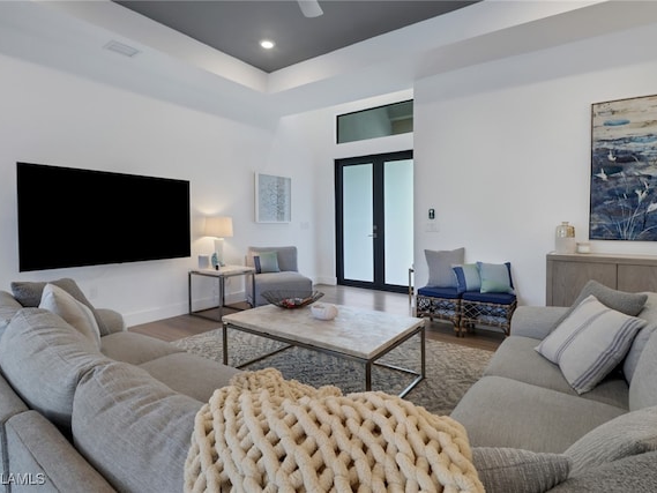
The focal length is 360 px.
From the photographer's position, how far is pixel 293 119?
20.4ft

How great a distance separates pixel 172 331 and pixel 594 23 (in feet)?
16.0

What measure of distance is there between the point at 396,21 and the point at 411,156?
249 centimetres

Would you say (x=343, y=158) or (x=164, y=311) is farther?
(x=343, y=158)

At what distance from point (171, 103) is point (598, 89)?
4.51 m

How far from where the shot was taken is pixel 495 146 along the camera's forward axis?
388cm

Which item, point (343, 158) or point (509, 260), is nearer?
point (509, 260)

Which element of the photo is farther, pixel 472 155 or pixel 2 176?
pixel 472 155

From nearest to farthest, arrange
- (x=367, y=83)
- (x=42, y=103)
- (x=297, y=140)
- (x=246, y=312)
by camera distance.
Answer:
(x=246, y=312) < (x=42, y=103) < (x=367, y=83) < (x=297, y=140)

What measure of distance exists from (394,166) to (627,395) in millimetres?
4906

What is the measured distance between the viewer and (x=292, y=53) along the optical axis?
163 inches

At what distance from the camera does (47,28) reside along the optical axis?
317cm

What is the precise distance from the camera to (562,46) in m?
3.46

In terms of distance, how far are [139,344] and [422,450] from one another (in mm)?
2106

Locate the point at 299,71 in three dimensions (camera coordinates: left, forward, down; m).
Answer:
(0.34, 4.37, -2.11)

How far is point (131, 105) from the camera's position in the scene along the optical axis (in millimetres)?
4025

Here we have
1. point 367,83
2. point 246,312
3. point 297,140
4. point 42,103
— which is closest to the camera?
point 246,312

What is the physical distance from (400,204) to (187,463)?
5712mm

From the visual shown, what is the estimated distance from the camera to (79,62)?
3.62 metres

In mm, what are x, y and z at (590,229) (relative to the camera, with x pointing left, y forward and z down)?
(-2495, 3415, -165)

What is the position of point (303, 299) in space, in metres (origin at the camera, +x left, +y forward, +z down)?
(0.21, 3.09, 0.45)

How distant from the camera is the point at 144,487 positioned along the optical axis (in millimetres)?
609

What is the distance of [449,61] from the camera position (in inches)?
149
